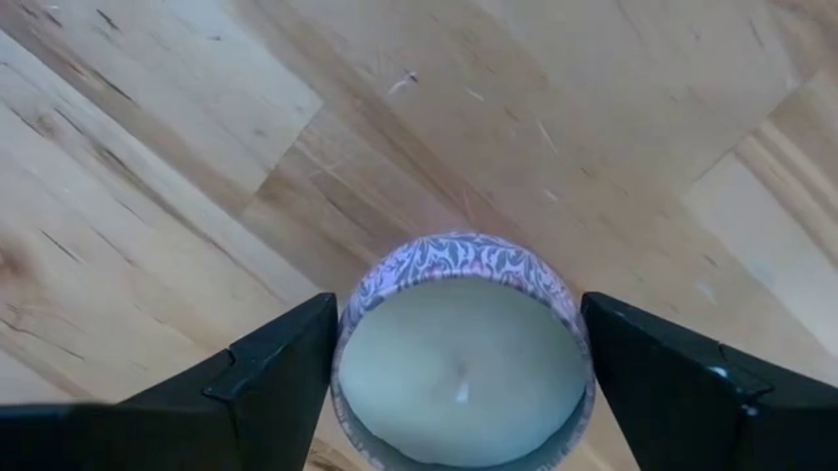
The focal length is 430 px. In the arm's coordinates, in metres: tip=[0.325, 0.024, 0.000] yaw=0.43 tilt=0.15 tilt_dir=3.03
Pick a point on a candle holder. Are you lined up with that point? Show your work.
Candle holder: at (461, 255)
Going straight down, the gripper lands at: (468, 307)
Error right in the image ≈ -0.001 m
Error up in the image ≈ 0.019 m
Image right, in the arm's axes = (cos(yaw), sin(yaw)) = (cos(0.43), sin(0.43)) = (0.909, 0.417)
Image up, in the arm's axes = (-sin(yaw), cos(yaw)) = (-0.417, 0.909)
Move = error right * image right + error up * image up = -0.001 * (0.909, 0.417) + 0.019 * (-0.417, 0.909) = (-0.009, 0.017) m
Goal = tip + move = (0.325, 0.024) + (-0.009, 0.017) = (0.316, 0.041) m
Distance to move = sqrt((-0.009)^2 + 0.017^2) = 0.019 m
Lined up (within 0.02 m)? 0.019 < 0.02, so yes
